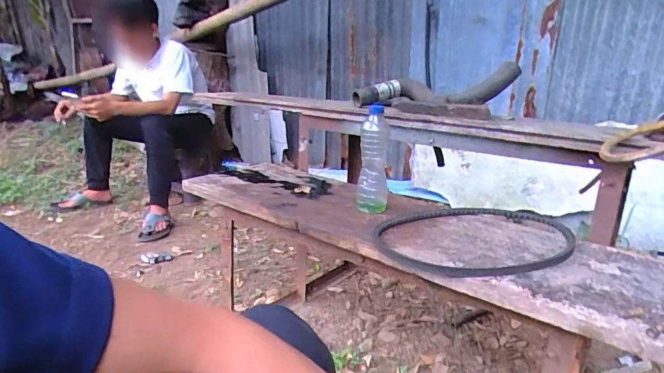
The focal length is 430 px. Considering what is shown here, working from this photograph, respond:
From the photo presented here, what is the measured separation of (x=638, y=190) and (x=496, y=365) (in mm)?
1083

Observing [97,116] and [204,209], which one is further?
[204,209]

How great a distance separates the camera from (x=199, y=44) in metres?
1.96

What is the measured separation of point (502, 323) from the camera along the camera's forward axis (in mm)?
1329

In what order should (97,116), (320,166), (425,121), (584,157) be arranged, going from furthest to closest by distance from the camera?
(320,166)
(97,116)
(425,121)
(584,157)

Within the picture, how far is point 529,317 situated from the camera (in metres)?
0.62

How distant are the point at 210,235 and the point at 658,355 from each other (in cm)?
162.7

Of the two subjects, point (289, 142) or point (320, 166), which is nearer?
point (289, 142)

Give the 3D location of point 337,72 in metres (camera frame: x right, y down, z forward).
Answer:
(0.031, -0.677, 2.547)

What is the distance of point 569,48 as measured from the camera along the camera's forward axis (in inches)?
66.09

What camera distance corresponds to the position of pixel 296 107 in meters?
1.18

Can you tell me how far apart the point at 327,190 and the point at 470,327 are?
623 millimetres

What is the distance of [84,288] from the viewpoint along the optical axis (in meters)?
0.21

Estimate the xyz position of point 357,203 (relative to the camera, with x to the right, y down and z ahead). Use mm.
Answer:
(56, 37, 935)

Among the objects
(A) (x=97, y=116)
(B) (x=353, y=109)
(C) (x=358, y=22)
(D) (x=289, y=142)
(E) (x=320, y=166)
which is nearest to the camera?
(B) (x=353, y=109)

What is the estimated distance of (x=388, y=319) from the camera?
4.362 feet

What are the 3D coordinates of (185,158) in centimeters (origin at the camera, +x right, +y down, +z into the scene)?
(-66.6, -12.6, 195.4)

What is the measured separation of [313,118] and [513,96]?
1.10m

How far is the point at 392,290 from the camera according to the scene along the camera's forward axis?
1.52m

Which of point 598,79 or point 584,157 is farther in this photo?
point 598,79

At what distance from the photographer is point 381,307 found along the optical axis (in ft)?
4.58

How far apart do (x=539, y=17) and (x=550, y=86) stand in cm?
28.4

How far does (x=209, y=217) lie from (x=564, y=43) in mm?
1680
